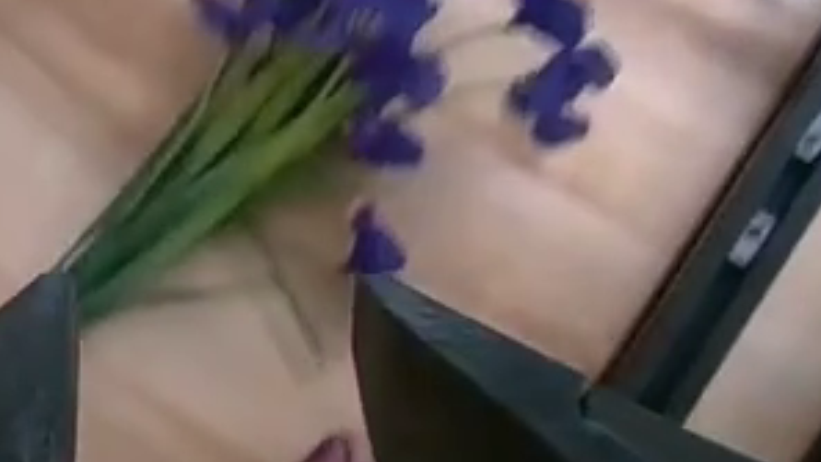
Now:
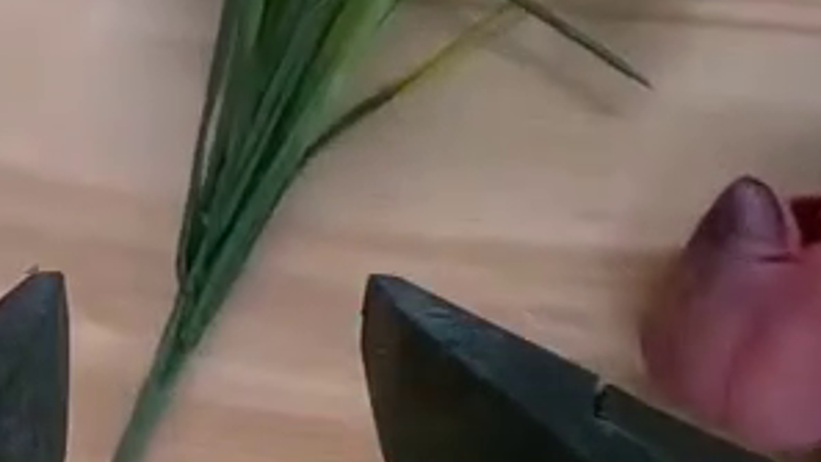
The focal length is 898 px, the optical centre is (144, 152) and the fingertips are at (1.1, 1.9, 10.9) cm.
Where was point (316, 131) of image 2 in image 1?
[136, 290]
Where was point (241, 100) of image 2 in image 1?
[107, 241]
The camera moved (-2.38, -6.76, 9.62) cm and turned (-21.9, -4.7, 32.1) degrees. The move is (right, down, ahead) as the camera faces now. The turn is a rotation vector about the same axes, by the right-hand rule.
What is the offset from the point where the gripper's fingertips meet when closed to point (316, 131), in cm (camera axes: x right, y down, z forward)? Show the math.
Same point in image 1: (136, 290)
Lens distortion: small
Without the rotation = (136, 290) rotated by (21.9, 4.7, -32.1) degrees = (187, -78)
Parallax in y = -78 - 131 = -209 px
Pixels from centre = -78 - 152 = -230 px
Depth = (focal length * move down - pixels from centre * move ahead) / parallax = (898 * (-6.76) - (-230) * 9.62) / (-209) = (-6070.48 - (-2212.6)) / (-209) = -3857.88 / (-209) = 18.5 cm
Right of the camera = (x - centre x) * depth / focal length = (316 - 144) * 18.5 / 898 = 3.5 cm
Down from the camera = (y - centre y) * depth / focal length = (131 - 152) * 18.5 / 898 = -0.4 cm
Offset = (right, down, depth) - fingertips = (3.5, -0.4, 18.5) - (1.1, 1.9, 10.9) = (2.4, -2.3, 7.6) cm
Between the fingers? no
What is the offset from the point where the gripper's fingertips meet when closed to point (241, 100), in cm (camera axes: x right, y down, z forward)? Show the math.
Same point in image 1: (107, 241)
Lens distortion: small
Without the rotation = (107, 241) rotated by (21.9, 4.7, -32.1) degrees = (135, -106)
Parallax in y = -106 - 100 = -206 px
Pixels from centre = -106 - 152 = -258 px
Depth = (focal length * move down - pixels from centre * move ahead) / parallax = (898 * (-6.76) - (-258) * 9.62) / (-206) = (-6070.48 - (-2481.96)) / (-206) = -3588.52 / (-206) = 17.4 cm
Right of the camera = (x - centre x) * depth / focal length = (241 - 144) * 17.4 / 898 = 1.9 cm
Down from the camera = (y - centre y) * depth / focal length = (100 - 152) * 17.4 / 898 = -1.0 cm
Offset = (right, down, depth) - fingertips = (1.9, -1.0, 17.4) - (1.1, 1.9, 10.9) = (0.8, -2.9, 6.5) cm
Between the fingers? no
